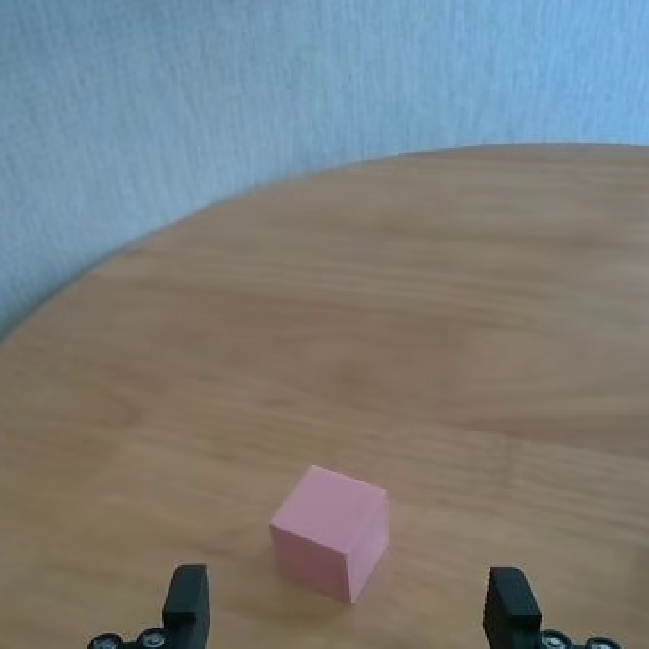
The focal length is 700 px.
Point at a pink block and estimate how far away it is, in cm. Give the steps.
Position in the image: (330, 533)
Opposite edges: (303, 583), (355, 479)
Span in the image = √((355 − 303)² + (583 − 479)²) = 116 px
Physical span ≈ 4.1 cm
Depth = focal length × physical span ÷ span in the image = 700 × 4.1 ÷ 116 = 24.7 cm
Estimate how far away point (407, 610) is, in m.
0.239
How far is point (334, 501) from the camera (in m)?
0.239
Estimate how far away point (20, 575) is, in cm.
26.7
